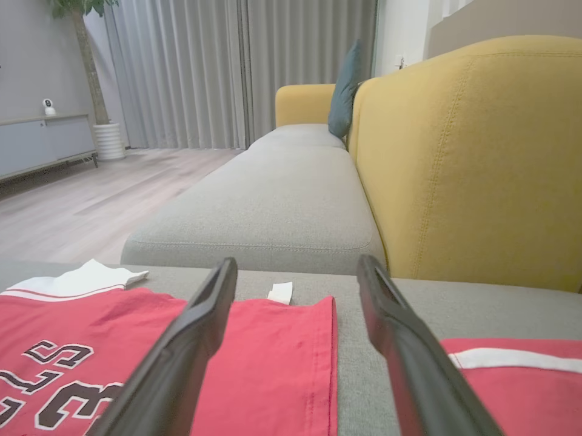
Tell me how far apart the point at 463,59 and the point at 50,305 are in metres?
0.620

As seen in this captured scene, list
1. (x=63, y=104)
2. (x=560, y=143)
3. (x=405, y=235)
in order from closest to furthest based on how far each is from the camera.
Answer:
1. (x=560, y=143)
2. (x=405, y=235)
3. (x=63, y=104)

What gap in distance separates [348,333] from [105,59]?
167.77 inches

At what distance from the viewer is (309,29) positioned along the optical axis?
129.72 inches

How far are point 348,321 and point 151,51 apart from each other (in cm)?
413.7

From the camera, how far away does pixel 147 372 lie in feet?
0.203

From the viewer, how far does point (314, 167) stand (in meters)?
1.056

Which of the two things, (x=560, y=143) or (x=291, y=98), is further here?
(x=291, y=98)

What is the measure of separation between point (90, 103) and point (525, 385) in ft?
12.914

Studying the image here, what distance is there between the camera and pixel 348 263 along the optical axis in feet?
1.845

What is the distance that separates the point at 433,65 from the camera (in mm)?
539

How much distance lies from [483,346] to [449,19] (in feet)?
4.779

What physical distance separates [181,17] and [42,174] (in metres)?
2.178

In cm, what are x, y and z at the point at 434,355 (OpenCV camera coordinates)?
(3.3, 3.2, 6.6)

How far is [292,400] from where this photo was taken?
21.2 cm

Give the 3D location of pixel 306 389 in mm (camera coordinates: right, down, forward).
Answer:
(12, 132, 220)

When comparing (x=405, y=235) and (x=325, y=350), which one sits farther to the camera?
(x=405, y=235)

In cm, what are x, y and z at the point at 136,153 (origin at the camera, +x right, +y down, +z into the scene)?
(-184.5, -77.0, 363.3)

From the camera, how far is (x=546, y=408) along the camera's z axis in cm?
16.3

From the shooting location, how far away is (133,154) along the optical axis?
11.667 feet

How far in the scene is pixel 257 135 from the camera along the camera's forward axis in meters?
3.729

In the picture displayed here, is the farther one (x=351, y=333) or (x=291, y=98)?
(x=291, y=98)

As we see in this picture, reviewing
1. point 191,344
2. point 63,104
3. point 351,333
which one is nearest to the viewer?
point 191,344
